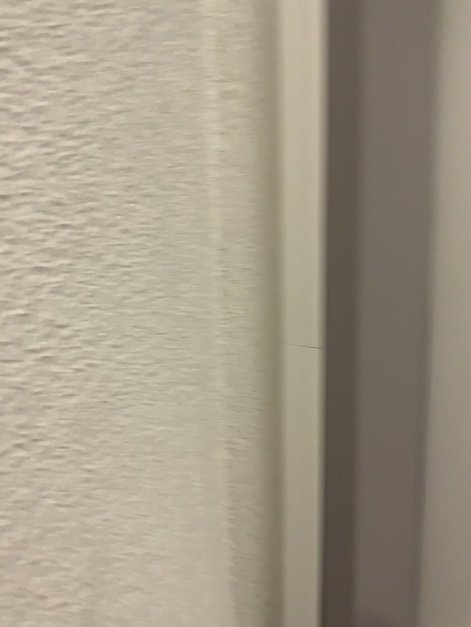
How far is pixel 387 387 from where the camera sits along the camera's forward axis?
1.51 feet

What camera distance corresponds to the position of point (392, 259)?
435 millimetres

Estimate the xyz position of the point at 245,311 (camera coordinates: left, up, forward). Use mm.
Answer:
(-10, -4, 469)

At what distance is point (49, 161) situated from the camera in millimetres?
233

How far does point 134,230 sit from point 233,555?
0.36 meters

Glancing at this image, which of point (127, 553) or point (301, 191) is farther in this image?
point (301, 191)

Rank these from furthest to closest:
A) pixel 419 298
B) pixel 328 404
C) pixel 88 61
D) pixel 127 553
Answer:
pixel 419 298
pixel 328 404
pixel 127 553
pixel 88 61

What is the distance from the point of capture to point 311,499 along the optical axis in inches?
17.2

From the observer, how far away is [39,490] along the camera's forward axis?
227 millimetres

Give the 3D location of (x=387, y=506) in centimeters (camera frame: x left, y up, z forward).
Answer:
(-15, -20, 52)

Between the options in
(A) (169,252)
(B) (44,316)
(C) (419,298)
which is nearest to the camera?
(B) (44,316)

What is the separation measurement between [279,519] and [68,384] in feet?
1.03

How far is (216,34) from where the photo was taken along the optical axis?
41 centimetres

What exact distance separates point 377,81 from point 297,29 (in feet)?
0.23

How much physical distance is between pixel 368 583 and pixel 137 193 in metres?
0.46

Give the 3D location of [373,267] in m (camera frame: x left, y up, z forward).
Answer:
(-0.13, 0.04, 0.47)

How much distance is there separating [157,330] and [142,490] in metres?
0.10

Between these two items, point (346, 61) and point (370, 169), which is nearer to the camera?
point (346, 61)

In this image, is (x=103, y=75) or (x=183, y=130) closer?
(x=103, y=75)

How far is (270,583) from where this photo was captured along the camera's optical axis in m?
0.51

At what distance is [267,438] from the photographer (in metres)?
0.48

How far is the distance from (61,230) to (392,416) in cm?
34

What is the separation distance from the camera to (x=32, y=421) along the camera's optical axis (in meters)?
0.23
